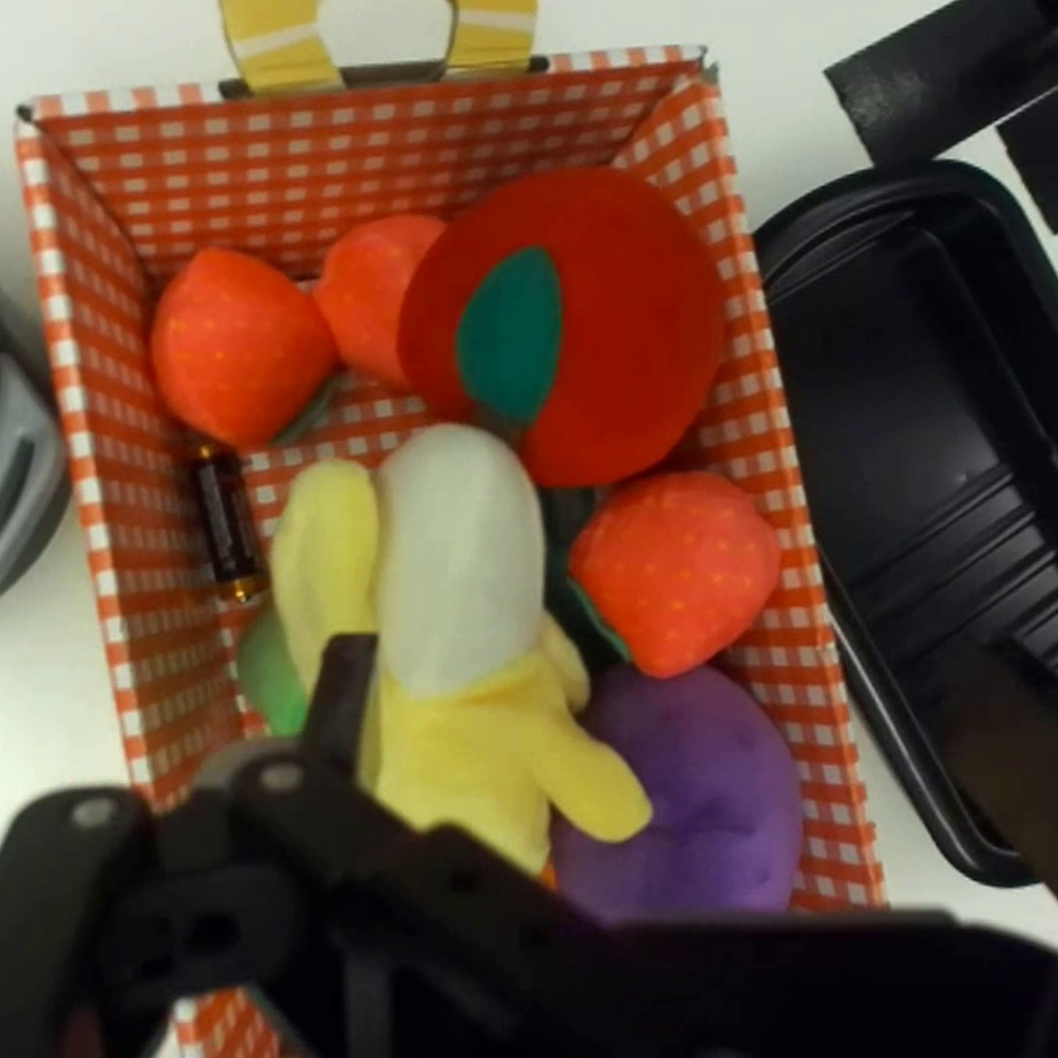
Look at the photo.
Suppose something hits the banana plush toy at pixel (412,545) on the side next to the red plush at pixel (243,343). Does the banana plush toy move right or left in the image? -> Right
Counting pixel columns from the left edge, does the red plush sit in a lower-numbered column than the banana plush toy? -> Yes
